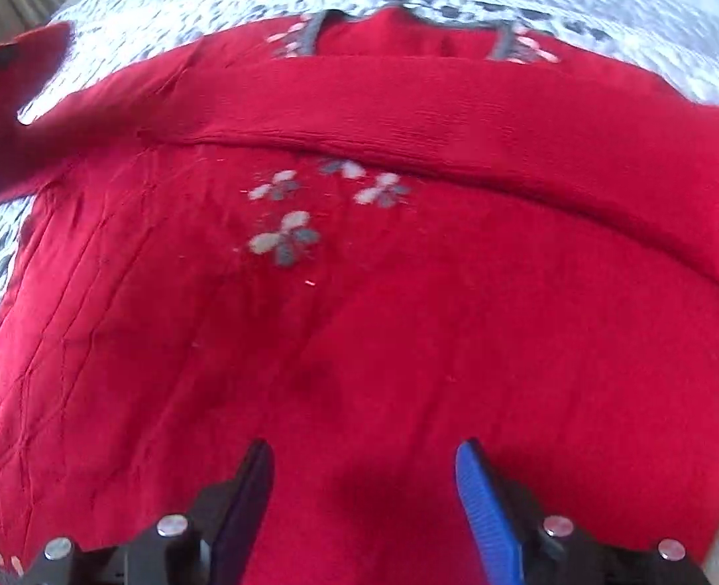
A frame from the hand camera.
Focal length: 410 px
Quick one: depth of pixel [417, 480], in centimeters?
13.5 centimeters, roughly.
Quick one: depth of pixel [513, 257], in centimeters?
Estimated at 16.9 centimeters.
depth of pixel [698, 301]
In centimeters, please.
Pixel [698, 301] sits about 14.0 centimeters away.
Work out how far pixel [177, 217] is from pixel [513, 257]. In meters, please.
About 0.176 meters, straight-line.
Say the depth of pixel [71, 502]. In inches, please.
The depth is 5.8 inches.
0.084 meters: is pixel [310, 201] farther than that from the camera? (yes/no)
yes
